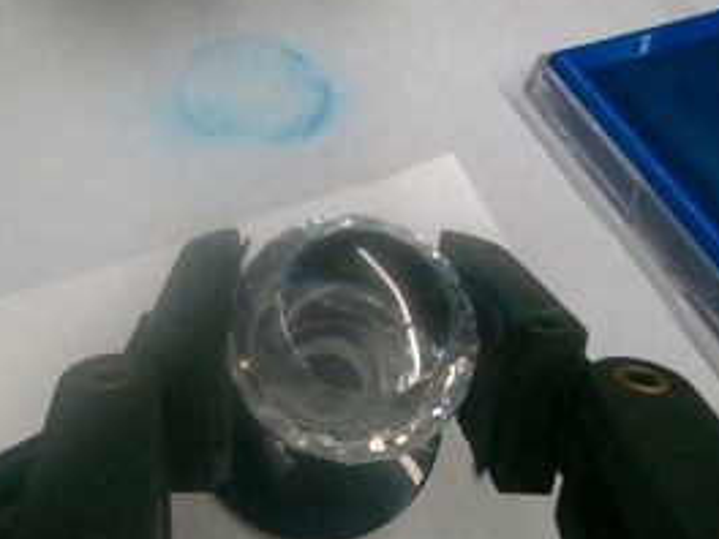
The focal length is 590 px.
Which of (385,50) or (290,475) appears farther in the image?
(385,50)

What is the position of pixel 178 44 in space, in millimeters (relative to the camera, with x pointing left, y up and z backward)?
(59, 73, -186)

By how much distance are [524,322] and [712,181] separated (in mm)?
125

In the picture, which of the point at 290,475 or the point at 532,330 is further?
the point at 290,475

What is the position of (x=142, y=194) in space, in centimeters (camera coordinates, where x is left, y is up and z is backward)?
(5.9, 2.0, -15.6)

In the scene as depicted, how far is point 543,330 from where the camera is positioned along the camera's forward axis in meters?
0.077

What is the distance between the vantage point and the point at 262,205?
6.34 inches

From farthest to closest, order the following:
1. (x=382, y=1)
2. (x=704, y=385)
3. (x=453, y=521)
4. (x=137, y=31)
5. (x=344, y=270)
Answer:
(x=382, y=1) > (x=137, y=31) > (x=704, y=385) > (x=453, y=521) > (x=344, y=270)

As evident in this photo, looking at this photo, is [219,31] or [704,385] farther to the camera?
[219,31]

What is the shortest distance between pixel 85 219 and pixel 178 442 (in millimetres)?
95

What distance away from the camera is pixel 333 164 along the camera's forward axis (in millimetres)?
172

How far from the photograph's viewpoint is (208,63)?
18.4cm

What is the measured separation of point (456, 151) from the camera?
18.3 centimetres

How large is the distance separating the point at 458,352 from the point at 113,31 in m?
0.163

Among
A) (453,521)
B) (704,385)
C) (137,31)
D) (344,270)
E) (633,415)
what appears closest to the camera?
(633,415)

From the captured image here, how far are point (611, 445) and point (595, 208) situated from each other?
0.127 metres

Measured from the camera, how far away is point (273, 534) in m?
0.105

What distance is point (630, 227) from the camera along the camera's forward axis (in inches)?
7.03

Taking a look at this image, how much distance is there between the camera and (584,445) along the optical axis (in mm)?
74

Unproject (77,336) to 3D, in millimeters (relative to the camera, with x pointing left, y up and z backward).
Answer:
(67, -16, -134)

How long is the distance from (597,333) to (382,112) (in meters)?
0.088

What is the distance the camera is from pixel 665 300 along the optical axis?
16.9 cm

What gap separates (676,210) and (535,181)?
0.121ft
